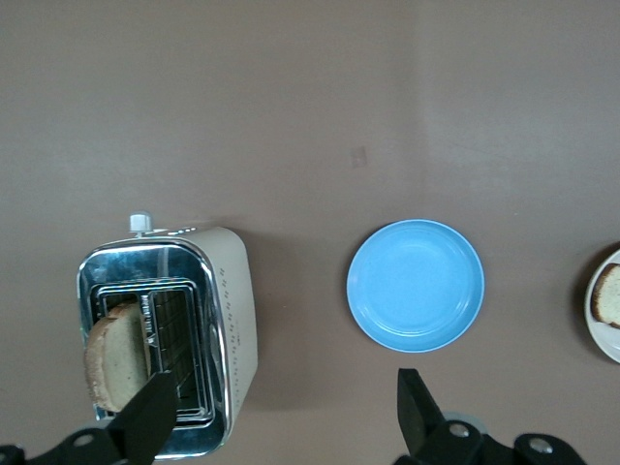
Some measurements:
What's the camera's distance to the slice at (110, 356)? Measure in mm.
approximately 369 mm

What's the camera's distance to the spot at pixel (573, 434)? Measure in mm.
approximately 584 mm

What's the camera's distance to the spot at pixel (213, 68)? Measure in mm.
approximately 543 mm

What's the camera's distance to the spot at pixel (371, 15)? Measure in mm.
approximately 529 mm

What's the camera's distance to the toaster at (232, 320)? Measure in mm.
approximately 438 mm

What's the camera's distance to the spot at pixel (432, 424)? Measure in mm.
approximately 113 mm

